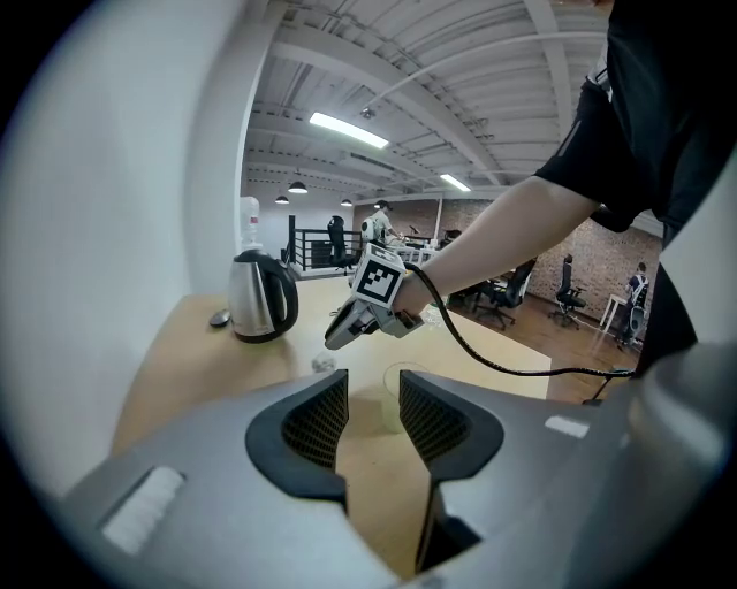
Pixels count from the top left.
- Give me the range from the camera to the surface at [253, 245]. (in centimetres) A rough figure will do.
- 151 cm
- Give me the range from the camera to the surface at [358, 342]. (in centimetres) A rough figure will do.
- 45 cm
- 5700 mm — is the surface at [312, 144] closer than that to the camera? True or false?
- true
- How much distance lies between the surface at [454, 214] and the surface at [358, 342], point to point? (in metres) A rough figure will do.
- 5.37 m
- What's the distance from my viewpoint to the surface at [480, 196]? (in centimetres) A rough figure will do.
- 390 cm
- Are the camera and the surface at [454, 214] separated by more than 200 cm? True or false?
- true
